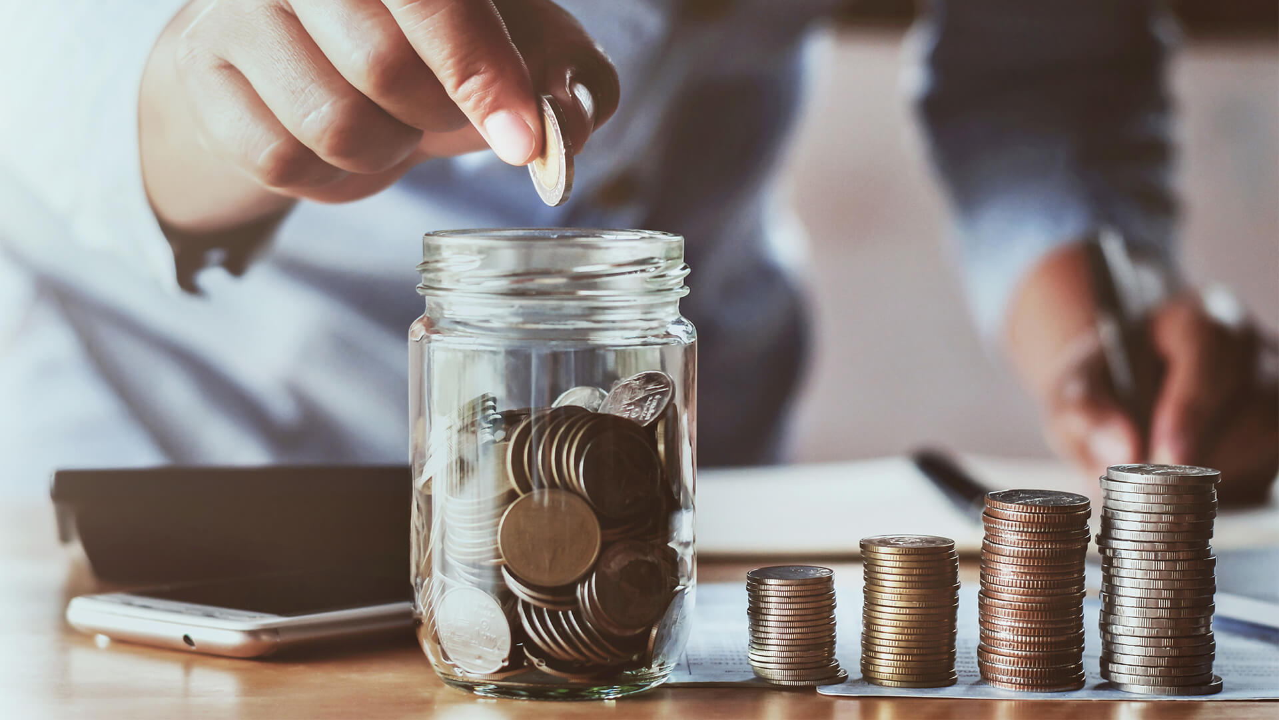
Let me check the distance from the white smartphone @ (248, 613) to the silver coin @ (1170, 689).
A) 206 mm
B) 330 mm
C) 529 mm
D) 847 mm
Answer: A
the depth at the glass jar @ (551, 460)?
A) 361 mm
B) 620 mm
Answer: A
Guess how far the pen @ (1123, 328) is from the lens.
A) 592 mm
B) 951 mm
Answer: A
